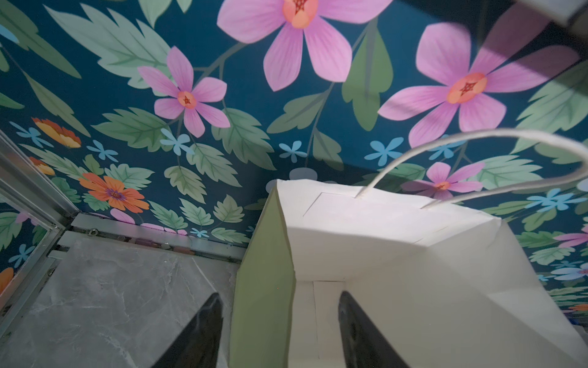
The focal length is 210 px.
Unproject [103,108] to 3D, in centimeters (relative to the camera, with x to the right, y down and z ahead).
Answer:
(-15.7, -6.4, 18.0)

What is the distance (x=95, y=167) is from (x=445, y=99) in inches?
14.21

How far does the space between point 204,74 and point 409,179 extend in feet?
0.701

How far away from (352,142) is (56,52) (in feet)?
0.766

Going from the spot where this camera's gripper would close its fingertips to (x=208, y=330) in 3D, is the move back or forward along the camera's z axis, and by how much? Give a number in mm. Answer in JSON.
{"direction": "back", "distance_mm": 19}

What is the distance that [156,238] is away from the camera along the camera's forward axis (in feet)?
1.174

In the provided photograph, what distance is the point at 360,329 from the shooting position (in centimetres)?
7.0

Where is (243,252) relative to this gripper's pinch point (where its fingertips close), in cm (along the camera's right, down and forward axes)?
(-7.1, 6.6, 29.1)

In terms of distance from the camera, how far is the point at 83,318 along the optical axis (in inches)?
10.67

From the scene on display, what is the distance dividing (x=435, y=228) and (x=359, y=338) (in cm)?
18.5

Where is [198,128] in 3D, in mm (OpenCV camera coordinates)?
(-76, -49, 188)

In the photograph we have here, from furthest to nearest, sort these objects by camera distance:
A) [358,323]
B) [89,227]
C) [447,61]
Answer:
[89,227], [447,61], [358,323]

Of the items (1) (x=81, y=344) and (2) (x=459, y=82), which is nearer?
(2) (x=459, y=82)

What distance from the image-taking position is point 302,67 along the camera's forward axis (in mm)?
138

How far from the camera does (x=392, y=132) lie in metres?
0.172

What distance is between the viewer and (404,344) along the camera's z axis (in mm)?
245

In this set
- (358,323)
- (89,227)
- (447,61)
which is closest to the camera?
(358,323)

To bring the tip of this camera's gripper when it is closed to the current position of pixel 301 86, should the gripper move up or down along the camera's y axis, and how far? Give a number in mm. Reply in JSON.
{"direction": "up", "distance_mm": 118}

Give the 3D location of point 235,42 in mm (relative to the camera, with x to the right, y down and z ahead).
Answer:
(-30, -85, 131)

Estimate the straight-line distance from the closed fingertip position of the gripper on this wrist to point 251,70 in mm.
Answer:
137

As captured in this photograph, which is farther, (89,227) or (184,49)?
(89,227)

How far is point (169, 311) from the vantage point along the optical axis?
299mm

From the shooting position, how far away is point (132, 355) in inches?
10.46

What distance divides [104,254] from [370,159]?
15.50 inches

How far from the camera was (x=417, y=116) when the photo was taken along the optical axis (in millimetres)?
159

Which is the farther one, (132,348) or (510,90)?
(132,348)

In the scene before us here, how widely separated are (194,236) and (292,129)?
289 millimetres
